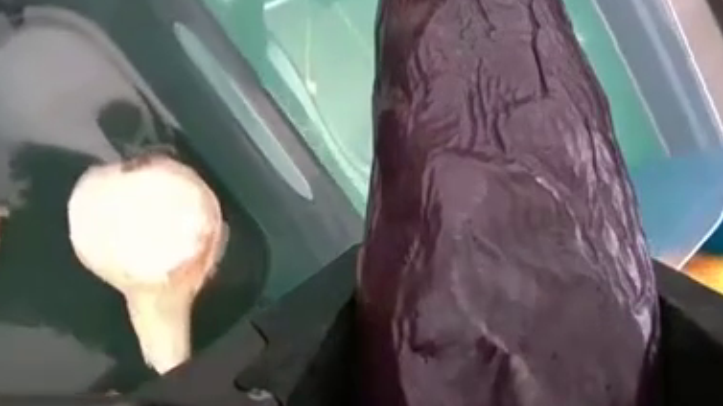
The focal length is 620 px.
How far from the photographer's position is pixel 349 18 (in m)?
0.254

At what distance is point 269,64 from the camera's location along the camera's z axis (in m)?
0.242

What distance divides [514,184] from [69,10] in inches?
6.21

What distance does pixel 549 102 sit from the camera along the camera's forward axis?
0.081 meters

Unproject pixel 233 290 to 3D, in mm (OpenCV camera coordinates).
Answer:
(-44, 30, 222)

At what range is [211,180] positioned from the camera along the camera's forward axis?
0.682 feet

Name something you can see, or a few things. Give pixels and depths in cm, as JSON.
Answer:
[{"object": "purple eggplant", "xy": [499, 177], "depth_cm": 7.6}]

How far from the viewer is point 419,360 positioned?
71 millimetres

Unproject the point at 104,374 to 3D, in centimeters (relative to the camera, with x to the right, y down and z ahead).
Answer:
(-7.7, 5.2, 19.9)

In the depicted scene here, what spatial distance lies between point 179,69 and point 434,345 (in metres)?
0.148

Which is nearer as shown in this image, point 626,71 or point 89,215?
point 89,215

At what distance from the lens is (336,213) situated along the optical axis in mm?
203

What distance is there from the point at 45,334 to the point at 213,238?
2.15 inches

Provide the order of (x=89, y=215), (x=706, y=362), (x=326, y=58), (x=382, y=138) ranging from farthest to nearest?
1. (x=326, y=58)
2. (x=89, y=215)
3. (x=382, y=138)
4. (x=706, y=362)

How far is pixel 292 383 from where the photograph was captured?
0.216 ft

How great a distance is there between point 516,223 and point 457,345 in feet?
0.053

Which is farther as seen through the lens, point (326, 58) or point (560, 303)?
point (326, 58)

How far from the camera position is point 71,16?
0.604 feet
